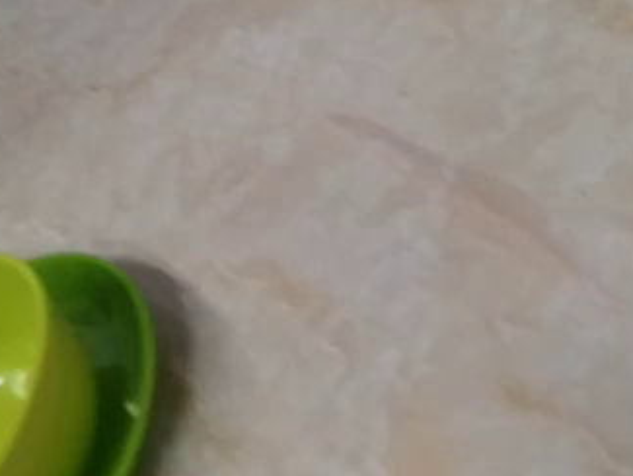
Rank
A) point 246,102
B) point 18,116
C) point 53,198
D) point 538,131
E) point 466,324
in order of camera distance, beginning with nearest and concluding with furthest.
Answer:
point 466,324 < point 538,131 < point 246,102 < point 53,198 < point 18,116

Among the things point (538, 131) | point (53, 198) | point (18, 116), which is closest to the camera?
point (538, 131)

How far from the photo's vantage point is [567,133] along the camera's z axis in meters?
0.302

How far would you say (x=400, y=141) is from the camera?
340mm

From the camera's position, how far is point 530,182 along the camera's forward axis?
0.299m

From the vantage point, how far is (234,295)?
0.340 meters

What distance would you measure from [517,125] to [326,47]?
0.350ft

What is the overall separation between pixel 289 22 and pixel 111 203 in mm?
107

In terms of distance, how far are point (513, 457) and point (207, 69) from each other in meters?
0.242

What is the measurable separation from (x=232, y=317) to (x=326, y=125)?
0.081 metres

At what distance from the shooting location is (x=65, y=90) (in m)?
0.489

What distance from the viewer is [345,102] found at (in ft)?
1.203

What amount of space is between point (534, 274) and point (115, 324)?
150 millimetres

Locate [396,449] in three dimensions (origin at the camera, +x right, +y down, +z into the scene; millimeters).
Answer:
(22, 58, 271)

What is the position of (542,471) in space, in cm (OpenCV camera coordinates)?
(5.7, 5.9, 24.4)

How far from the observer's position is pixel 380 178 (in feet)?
1.098

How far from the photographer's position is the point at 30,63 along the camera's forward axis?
0.529 meters

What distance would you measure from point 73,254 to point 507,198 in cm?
16.5

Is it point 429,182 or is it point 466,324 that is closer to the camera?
point 466,324

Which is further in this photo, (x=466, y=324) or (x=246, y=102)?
(x=246, y=102)

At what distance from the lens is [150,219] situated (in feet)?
1.279

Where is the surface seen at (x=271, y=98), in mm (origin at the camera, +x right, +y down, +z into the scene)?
(-18, -55, 393)

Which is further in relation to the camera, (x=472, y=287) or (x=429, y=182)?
(x=429, y=182)
